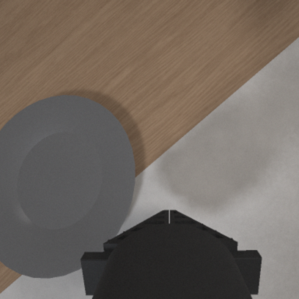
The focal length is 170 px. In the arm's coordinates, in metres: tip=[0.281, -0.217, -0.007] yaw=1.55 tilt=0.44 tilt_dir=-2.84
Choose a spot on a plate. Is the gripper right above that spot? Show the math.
Plate: pixel (54, 185)
Spot straight below the gripper: (172, 210)
Gap right in the image ≈ -0.130 m
Gap up in the image ≈ 0.027 m
Image right, in the arm's axes = (cos(yaw), sin(yaw)) = (cos(1.55), sin(1.55)) = (0.021, 1.000)
Image up, in the arm's axes = (-sin(yaw), cos(yaw)) = (-1.000, 0.021)
Move = gap right · image right + gap up · image up = -0.130 · (0.021, 1.000) + 0.027 · (-1.000, 0.021) = (-0.030, -0.129) m
Target = tip + move = (0.281, -0.217) + (-0.030, -0.129) = (0.251, -0.346) m
Length of the move = √((-0.030)² + (-0.129)²) = 0.132 m
Lined up (within 0.02 m)? 0.132 ≥ 0.02, so no
